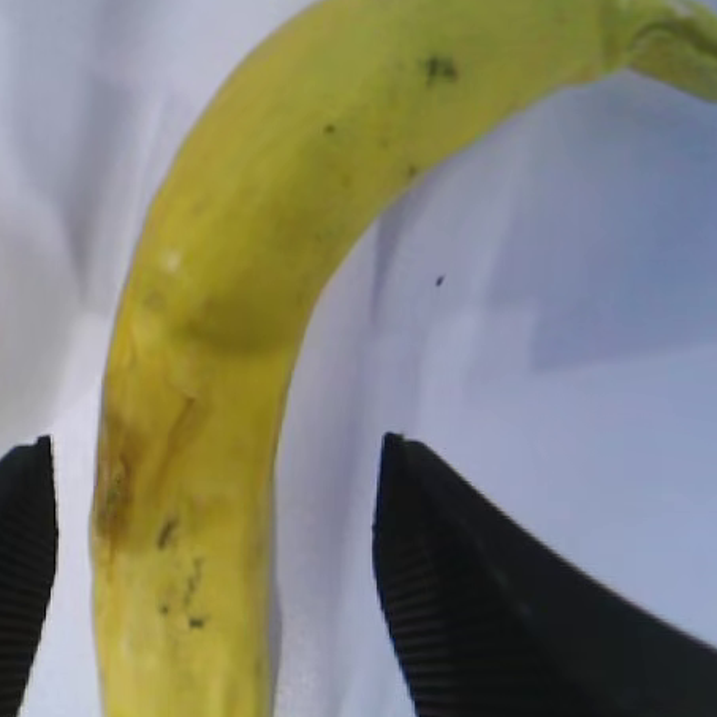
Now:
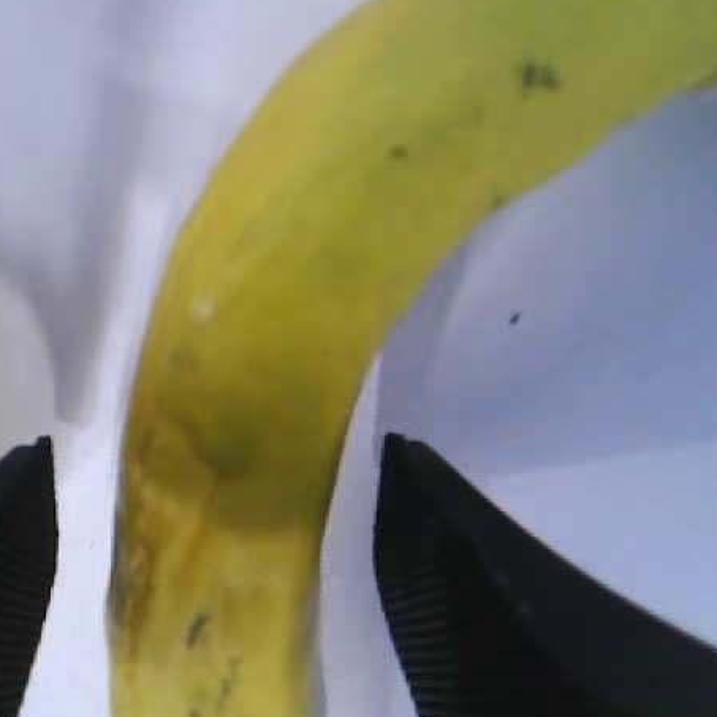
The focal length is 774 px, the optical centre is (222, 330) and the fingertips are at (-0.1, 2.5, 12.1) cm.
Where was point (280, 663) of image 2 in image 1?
[238, 563]
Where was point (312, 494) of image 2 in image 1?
[265, 417]
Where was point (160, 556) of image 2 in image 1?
[136, 470]
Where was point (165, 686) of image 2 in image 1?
[140, 584]
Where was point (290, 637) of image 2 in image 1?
[246, 540]
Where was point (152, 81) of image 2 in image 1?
[128, 74]
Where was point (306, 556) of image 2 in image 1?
[260, 471]
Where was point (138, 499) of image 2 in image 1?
[117, 421]
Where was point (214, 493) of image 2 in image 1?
[182, 415]
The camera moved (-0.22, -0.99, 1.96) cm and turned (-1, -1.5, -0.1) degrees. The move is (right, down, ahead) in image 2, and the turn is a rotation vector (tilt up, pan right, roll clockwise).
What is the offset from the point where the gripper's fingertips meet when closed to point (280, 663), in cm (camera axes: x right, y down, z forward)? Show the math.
Match in image 1: (238, 563)
Lens distortion: small
Without the rotation = (238, 563) rotated by (1, 1.5, 0.1) degrees = (258, 549)
Disparity in y = 549 - 663 = -114 px
Pixels from centre = 549 - 330 = 219 px
Depth = (focal length * move down - pixels from centre * move ahead) / disparity = (774 * (-0.99) - 219 * 1.96) / (-114) = (-766.26 - 429.24) / (-114) = -1195.5 / (-114) = 10.5 cm
Right of the camera = (x - centre x) * depth / focal length = (280 - 222) * 10.5 / 774 = 0.8 cm
Down from the camera = (y - centre y) * depth / focal length = (663 - 330) * 10.5 / 774 = 4.5 cm
Offset = (right, down, depth) - fingertips = (0.8, 4.5, 10.5) - (-0.1, 2.5, 12.1) = (0.9, 2.0, -1.6) cm
Is that point where the fingertips would close? maybe
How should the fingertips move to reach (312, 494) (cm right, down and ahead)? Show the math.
Match in image 1: (265, 417)
Lens distortion: small
Without the rotation = (265, 417) rotated by (1, 1.5, 0.1) degrees = (285, 404)
Disparity in y = 404 - 494 = -90 px
Pixels from centre = 404 - 330 = 74 px
Depth = (focal length * move down - pixels from centre * move ahead) / disparity = (774 * (-0.99) - 74 * 1.96) / (-90) = (-766.26 - 145.04) / (-90) = -911.3 / (-90) = 10.1 cm
Right of the camera = (x - centre x) * depth / focal length = (312 - 222) * 10.1 / 774 = 1.2 cm
Down from the camera = (y - centre y) * depth / focal length = (494 - 330) * 10.1 / 774 = 2.1 cm
Offset = (right, down, depth) - fingertips = (1.2, 2.1, 10.1) - (-0.1, 2.5, 12.1) = (1.3, -0.4, -2.0) cm
Is that point where the fingertips would close? maybe
